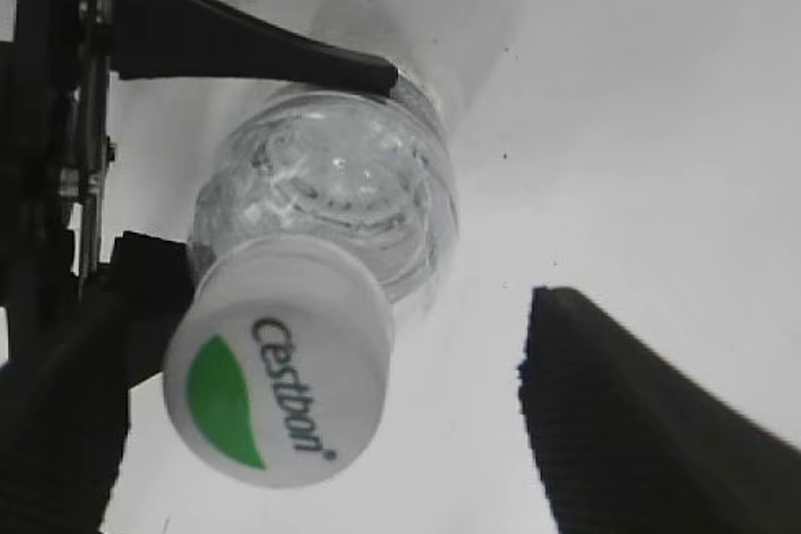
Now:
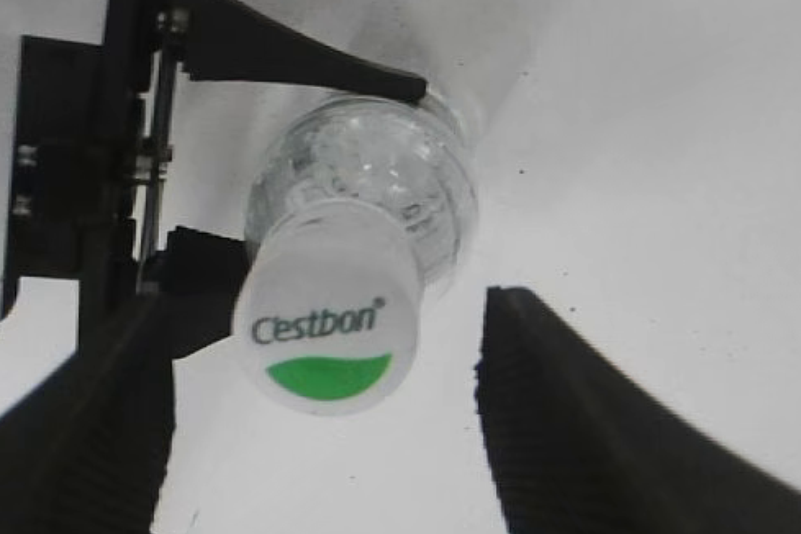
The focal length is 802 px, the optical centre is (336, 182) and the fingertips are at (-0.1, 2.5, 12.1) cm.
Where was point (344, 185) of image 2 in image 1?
[307, 188]
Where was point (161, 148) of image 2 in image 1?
[91, 157]
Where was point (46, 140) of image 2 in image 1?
out of view
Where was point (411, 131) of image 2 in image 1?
[381, 127]
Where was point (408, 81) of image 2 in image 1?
[375, 70]
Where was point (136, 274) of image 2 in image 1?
[76, 291]
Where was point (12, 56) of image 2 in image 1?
out of view
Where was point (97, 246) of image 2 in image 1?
[21, 271]
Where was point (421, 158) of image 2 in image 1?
[393, 154]
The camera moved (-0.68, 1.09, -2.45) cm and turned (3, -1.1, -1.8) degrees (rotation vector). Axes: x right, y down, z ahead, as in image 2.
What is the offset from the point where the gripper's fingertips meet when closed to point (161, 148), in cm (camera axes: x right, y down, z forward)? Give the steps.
Match in image 1: (91, 157)
Lens distortion: small
With the camera's turn undone = (91, 157) rotated by (-3, 1.1, 1.8) degrees = (108, 192)
Shift in x = 108 - 161 = -53 px
Pixels from centre = 108 - 336 = -228 px
Depth = (focal length * move right - pixels from centre * move ahead) / shift = (802 * (-0.68) - (-228) * (-2.45)) / (-53) = (-545.36 - 558.6) / (-53) = -1103.96 / (-53) = 20.8 cm
Right of the camera = (x - centre x) * depth / focal length = (161 - 336) * 20.8 / 802 = -4.5 cm
Down from the camera = (y - centre y) * depth / focal length = (148 - 182) * 20.8 / 802 = -0.9 cm
Offset = (right, down, depth) - fingertips = (-4.5, -0.9, 20.8) - (-0.1, 2.5, 12.1) = (-4.4, -3.4, 8.7) cm
Between the fingers? no
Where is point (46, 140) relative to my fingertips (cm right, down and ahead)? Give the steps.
Match in image 1: out of view, so can't triangulate
Depth: about 19.0 cm
Right of the camera = (x - centre x) * depth / focal length = (46 - 336) * 19.0 / 802 = -6.9 cm
Down from the camera = (y - centre y) * depth / focal length = (140 - 182) * 19.0 / 802 = -1.0 cm
Offset = (right, down, depth) - fingertips = (-6.9, -1.0, 19.0) - (-0.1, 2.5, 12.1) = (-6.8, -3.5, 6.9) cm
Between the fingers? no
